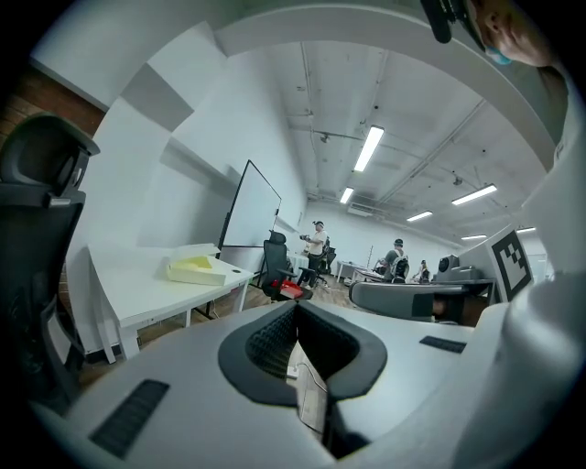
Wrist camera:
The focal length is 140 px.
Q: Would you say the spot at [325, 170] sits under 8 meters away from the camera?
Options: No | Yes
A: Yes
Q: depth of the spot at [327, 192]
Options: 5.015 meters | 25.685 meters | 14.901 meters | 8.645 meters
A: 5.015 meters
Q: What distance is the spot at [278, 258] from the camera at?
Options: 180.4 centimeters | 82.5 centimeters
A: 180.4 centimeters
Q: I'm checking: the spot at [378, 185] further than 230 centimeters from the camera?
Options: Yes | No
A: Yes
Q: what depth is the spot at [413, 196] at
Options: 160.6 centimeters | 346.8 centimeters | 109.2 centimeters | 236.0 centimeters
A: 346.8 centimeters
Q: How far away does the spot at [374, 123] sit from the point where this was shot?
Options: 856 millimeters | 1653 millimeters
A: 1653 millimeters
